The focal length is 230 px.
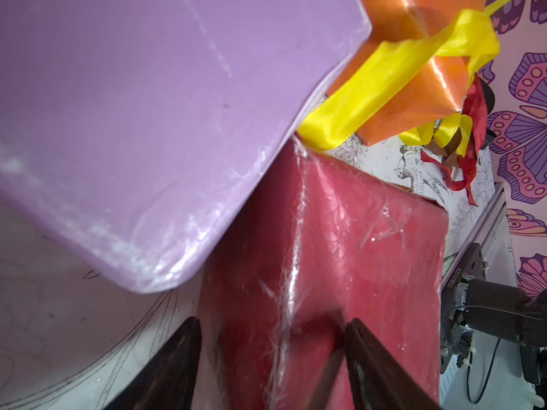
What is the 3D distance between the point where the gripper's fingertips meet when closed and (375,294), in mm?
46

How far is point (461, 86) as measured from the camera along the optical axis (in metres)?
0.154

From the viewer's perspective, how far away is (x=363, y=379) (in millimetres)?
85

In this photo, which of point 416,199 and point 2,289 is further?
point 416,199

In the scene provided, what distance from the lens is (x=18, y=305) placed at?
9.4 cm

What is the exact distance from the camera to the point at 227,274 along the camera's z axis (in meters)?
0.102

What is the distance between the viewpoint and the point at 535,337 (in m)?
0.258

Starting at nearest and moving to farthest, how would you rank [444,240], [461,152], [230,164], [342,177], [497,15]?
[230,164], [342,177], [444,240], [461,152], [497,15]

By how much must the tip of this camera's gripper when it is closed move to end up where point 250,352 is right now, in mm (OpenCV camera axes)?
(-8, -3, -18)

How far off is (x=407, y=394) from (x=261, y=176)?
0.231 feet

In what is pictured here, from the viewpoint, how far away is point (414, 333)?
121 millimetres

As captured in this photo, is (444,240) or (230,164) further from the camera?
(444,240)

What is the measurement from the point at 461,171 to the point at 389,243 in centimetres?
35.2

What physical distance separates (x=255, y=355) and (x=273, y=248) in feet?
0.108

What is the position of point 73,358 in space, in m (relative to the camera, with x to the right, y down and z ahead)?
(-0.089, 0.064, 0.103)

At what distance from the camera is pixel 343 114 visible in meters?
0.094

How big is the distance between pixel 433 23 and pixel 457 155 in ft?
0.905

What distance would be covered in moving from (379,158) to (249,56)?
20.9cm

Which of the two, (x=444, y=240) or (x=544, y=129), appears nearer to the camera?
(x=444, y=240)

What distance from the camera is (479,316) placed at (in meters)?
0.301

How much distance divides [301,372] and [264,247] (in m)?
0.040

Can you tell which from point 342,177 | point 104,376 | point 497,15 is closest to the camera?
point 342,177

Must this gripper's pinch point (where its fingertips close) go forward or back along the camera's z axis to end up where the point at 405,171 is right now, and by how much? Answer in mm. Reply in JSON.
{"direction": "forward", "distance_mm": 171}

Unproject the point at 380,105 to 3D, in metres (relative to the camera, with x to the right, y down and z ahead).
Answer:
(0.048, -0.042, 0.102)

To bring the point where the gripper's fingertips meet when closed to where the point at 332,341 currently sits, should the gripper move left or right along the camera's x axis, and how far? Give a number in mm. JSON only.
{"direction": "right", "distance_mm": 21}

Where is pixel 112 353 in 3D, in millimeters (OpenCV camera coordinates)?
(-77, 67, 111)

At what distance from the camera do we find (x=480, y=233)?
40.6 centimetres
